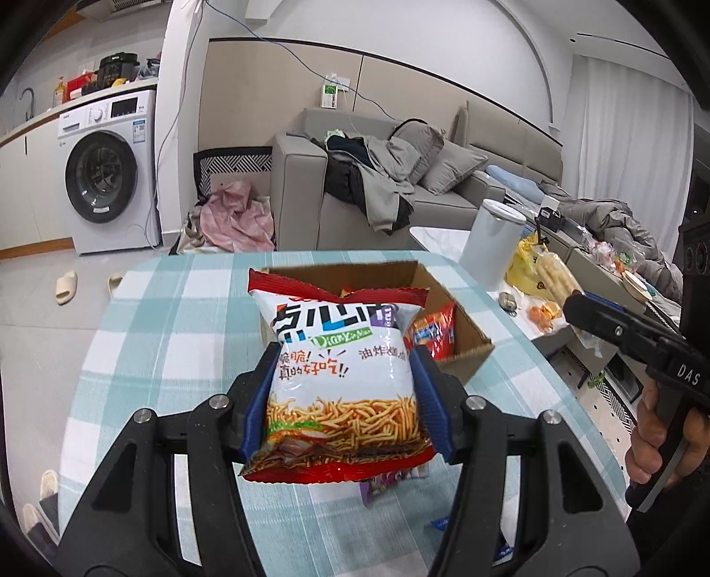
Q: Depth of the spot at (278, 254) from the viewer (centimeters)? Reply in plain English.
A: Looking through the camera, the spot at (278, 254) is about 58.3 centimeters away.
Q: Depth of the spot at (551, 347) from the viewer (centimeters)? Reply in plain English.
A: Looking through the camera, the spot at (551, 347) is about 75.6 centimeters away.
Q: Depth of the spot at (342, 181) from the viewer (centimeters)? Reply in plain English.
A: Looking through the camera, the spot at (342, 181) is about 126.3 centimeters away.
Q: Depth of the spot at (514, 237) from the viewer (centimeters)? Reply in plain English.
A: Looking through the camera, the spot at (514, 237) is about 70.8 centimeters away.
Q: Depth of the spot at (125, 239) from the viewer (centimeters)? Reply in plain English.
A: Looking through the camera, the spot at (125, 239) is about 125.8 centimeters away.
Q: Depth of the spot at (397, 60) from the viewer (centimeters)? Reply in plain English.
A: Looking through the camera, the spot at (397, 60) is about 180.1 centimeters away.
